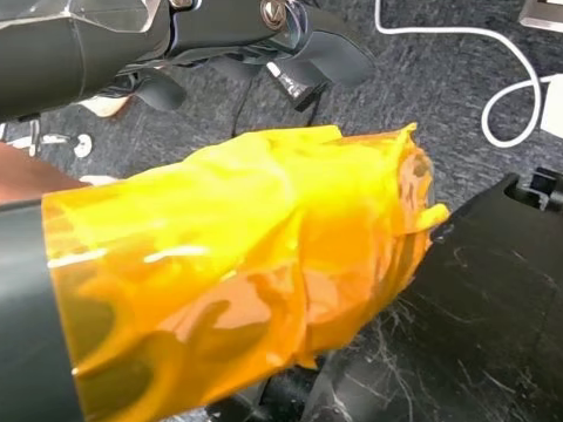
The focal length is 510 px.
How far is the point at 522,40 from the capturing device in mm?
685

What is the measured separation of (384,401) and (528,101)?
63.2 centimetres

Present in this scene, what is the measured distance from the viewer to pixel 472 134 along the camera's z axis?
0.70m

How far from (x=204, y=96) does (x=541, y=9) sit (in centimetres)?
53.2

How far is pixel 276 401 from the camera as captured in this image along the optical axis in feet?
0.59

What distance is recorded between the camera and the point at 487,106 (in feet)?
2.27

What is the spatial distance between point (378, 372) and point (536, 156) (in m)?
0.60

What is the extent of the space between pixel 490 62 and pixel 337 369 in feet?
2.15

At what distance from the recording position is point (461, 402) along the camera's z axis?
0.462 ft

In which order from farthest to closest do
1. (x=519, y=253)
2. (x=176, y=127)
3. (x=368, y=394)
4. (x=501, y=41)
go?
1. (x=176, y=127)
2. (x=501, y=41)
3. (x=519, y=253)
4. (x=368, y=394)

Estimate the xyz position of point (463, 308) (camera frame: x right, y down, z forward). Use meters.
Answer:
(0.058, 0.031, 0.167)

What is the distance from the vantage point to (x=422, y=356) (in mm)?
151

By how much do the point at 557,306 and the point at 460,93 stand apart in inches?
23.21

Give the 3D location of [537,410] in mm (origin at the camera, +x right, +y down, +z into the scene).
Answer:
(67, 53, 139)

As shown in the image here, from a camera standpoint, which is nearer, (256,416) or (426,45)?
(256,416)

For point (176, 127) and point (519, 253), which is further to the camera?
point (176, 127)

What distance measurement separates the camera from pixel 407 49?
2.473 feet

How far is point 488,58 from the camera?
0.70 meters

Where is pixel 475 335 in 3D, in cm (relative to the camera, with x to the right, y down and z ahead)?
(5.8, 3.8, 15.8)

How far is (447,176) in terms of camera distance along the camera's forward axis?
0.70 metres

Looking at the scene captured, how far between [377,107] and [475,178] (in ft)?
0.58

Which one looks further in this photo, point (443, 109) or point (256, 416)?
point (443, 109)

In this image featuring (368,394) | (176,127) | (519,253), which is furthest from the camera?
(176,127)
